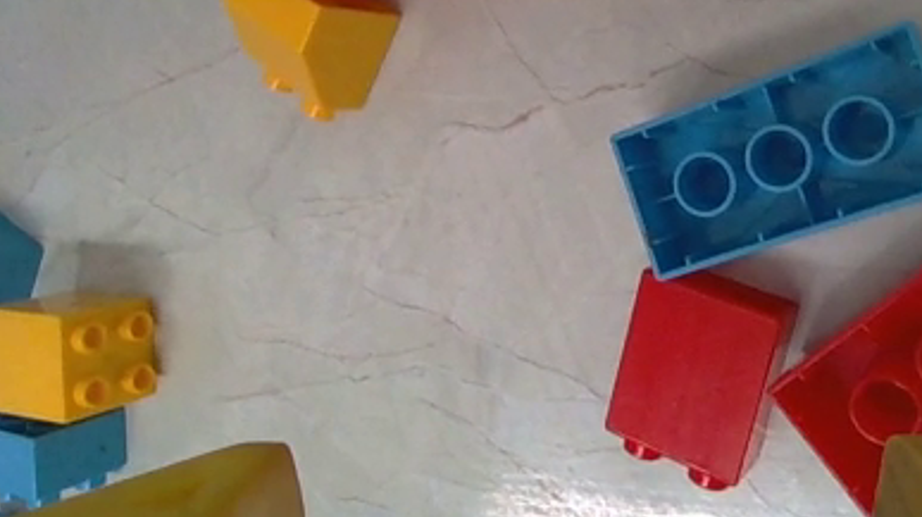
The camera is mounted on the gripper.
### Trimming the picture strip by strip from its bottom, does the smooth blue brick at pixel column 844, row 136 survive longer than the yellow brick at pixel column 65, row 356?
Yes

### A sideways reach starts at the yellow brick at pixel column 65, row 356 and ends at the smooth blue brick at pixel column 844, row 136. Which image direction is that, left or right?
Right

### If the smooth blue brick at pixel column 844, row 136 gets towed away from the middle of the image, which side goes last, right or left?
Left

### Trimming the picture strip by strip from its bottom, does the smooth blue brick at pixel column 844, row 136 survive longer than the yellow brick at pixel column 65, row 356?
Yes

